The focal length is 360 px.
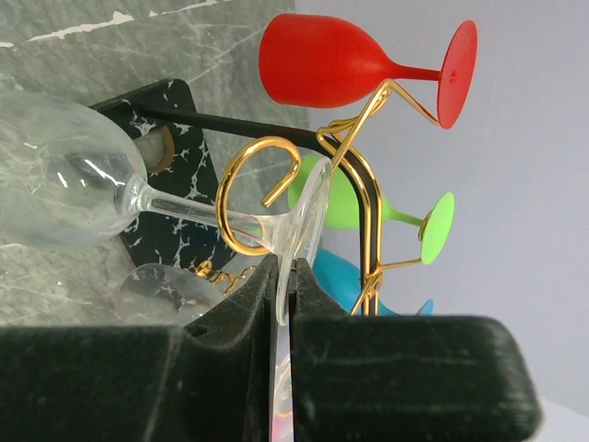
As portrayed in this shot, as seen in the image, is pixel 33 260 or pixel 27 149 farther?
pixel 33 260

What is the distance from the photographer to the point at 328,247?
80.1cm

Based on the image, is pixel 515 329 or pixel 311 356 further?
pixel 515 329

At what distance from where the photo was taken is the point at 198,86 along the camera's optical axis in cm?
44.2

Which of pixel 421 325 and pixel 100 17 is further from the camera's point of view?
pixel 100 17

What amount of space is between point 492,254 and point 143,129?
0.529 m

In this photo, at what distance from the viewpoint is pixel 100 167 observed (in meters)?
0.157

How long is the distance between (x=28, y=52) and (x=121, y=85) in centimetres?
8.2

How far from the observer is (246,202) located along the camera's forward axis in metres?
0.568

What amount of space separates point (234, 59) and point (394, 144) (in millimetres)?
272

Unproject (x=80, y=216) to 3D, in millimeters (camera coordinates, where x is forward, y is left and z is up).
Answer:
(154, 95, 1)

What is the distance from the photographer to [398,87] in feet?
0.710

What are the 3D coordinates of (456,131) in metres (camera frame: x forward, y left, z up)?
(0.507, -0.219, 0.123)

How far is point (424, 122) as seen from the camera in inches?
20.76

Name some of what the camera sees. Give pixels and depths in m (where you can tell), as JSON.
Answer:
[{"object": "rack", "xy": [359, 175], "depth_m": 0.249}, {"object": "clear wine glass", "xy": [64, 175]}]

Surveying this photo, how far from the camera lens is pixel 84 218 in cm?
15.5

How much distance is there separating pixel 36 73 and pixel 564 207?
610mm

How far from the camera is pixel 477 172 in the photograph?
520 mm
